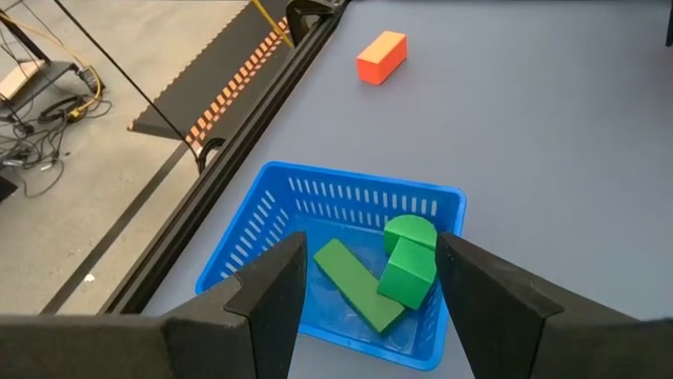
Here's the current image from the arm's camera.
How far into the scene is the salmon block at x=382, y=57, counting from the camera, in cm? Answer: 37.4
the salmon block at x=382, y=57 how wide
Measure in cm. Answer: 3.8
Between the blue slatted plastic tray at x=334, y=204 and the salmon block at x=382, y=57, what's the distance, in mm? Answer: 193
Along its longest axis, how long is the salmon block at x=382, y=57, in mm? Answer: 70
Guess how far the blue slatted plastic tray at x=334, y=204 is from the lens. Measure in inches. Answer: 10.9
